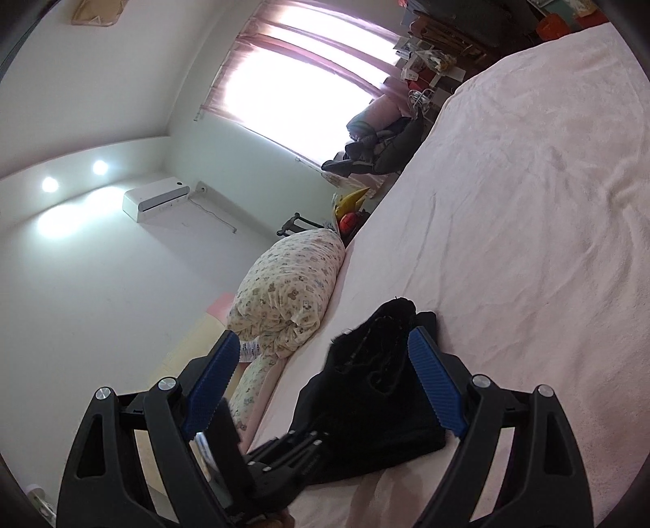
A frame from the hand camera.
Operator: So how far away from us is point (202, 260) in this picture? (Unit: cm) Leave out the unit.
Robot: 209.8
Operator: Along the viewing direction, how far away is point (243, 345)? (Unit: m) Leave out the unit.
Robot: 1.383
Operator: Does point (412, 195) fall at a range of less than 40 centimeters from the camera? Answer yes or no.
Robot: No.
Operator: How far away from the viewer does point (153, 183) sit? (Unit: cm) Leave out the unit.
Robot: 219.6
